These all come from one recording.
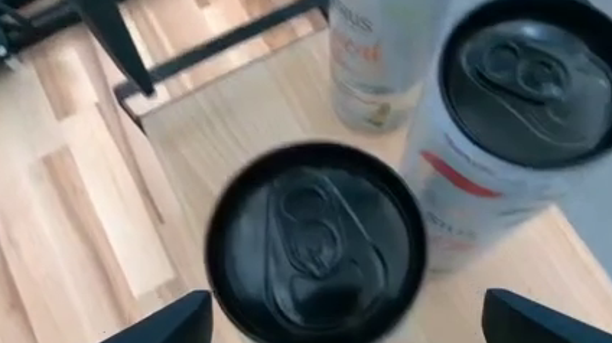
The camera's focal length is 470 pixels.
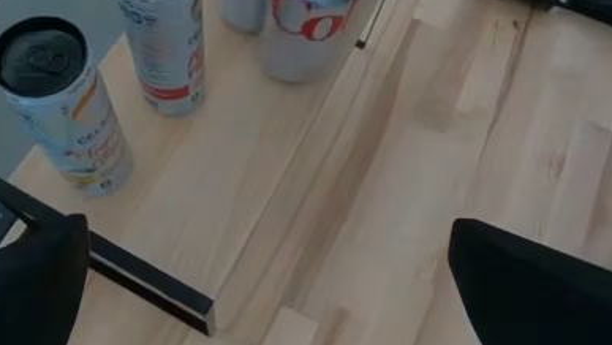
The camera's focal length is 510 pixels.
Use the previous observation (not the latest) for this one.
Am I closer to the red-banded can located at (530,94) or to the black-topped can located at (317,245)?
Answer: the black-topped can
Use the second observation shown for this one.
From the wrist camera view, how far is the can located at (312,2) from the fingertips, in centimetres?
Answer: about 29.6 cm
